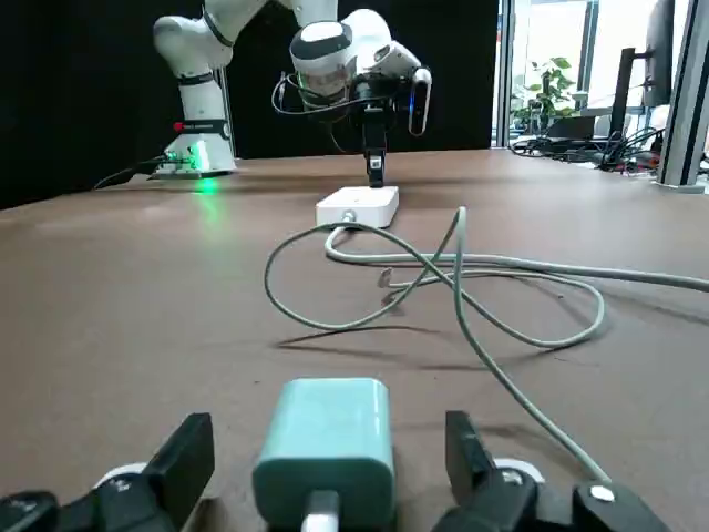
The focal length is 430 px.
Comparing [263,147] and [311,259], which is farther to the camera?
[263,147]

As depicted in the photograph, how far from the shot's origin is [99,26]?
3.350 feet

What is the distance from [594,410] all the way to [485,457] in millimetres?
97

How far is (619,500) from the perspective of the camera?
3.48 inches

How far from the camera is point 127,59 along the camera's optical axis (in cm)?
112.1

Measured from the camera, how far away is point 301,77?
74.9cm

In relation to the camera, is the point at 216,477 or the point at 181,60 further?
the point at 181,60

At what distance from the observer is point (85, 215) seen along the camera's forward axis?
686 millimetres

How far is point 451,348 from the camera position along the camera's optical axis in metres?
0.23

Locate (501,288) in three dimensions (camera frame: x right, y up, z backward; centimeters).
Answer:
(10.6, -1.5, -31.4)

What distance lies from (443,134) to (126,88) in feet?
3.90

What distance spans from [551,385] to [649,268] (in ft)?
0.69

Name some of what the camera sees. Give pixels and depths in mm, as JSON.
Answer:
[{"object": "teal phone charger", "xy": [326, 446], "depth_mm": 130}]

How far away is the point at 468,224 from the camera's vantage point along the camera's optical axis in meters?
0.52

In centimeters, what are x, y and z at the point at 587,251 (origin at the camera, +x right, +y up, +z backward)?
(21.3, 1.6, -39.2)

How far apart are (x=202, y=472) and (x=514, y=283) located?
0.858 ft

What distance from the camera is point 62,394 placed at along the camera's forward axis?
20.7 centimetres
